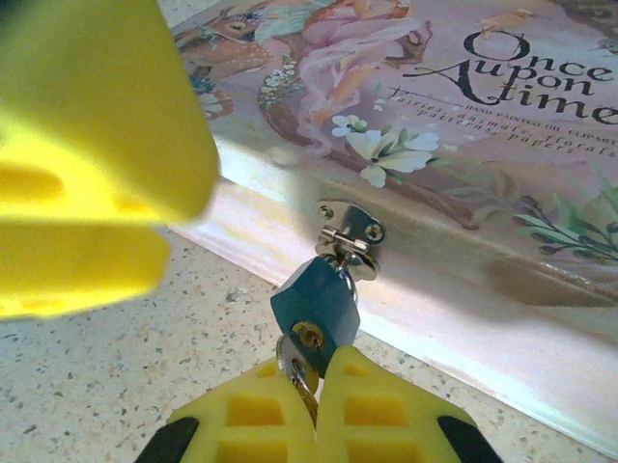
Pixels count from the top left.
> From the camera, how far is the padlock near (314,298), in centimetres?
roughly 9.5 centimetres
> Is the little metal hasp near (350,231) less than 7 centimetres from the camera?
no
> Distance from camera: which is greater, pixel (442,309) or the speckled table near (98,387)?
the speckled table near (98,387)
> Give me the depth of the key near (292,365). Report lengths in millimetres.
roughly 84 millimetres
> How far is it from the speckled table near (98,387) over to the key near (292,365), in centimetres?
roughly 11.7 centimetres
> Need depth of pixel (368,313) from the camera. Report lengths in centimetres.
roughly 15.1 centimetres
